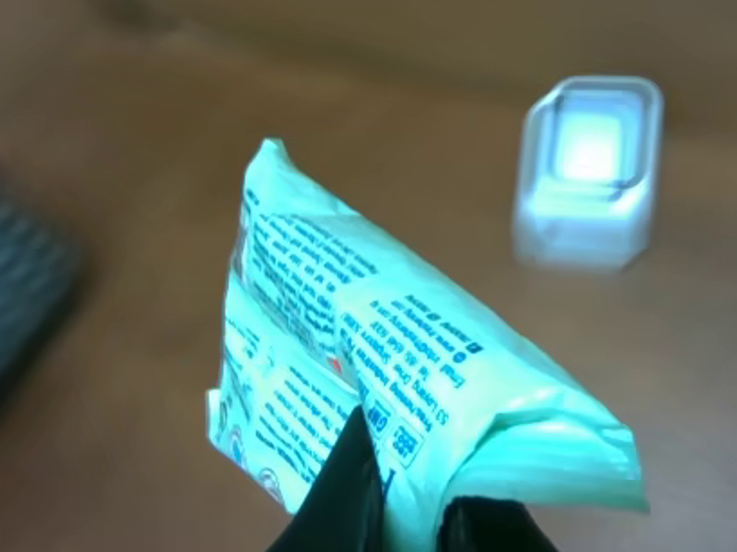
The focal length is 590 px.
> To reach the white barcode scanner starting at the green barcoded packet at (354, 329), which would be the wrong way to move in the image, right or left?
left
> To reach the white barcode scanner from the image centre, should the gripper move towards or away from the image's right edge?
towards
> Sorting objects by depth in ascending order, with depth measured from the camera, which comes last, the white barcode scanner or the green barcoded packet at (354, 329)?
the white barcode scanner
> If two balls were rolled at equal speed straight from the camera, one to the green barcoded packet at (354, 329) and one to the white barcode scanner, which object would be hit first, the green barcoded packet at (354, 329) or the white barcode scanner?
the green barcoded packet
